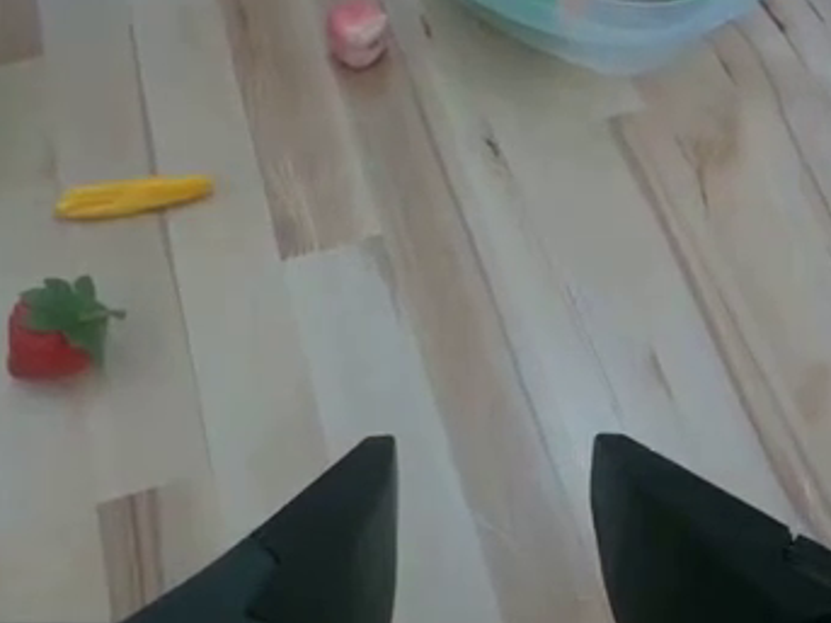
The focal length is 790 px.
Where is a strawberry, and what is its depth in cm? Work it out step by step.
Pixel: (61, 316)
Edges: (65, 282), (65, 376)
Span in pixels = 376 - 282 = 94 px
True span ≈ 3.6 cm
Depth = focal length · true span / span in pixels = 790 · 3.6 / 94 = 30.3 cm
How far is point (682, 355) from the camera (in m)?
0.31
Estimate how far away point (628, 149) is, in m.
0.35
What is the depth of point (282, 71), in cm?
37.3
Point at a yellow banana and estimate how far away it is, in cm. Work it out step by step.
Pixel: (136, 195)
Edges: (55, 206), (212, 187)
Span in pixels = √((212 - 55)² + (206 - 187)²) = 158 px
True span ≈ 6.7 cm
Depth = focal length · true span / span in pixels = 790 · 6.7 / 158 = 33.5 cm
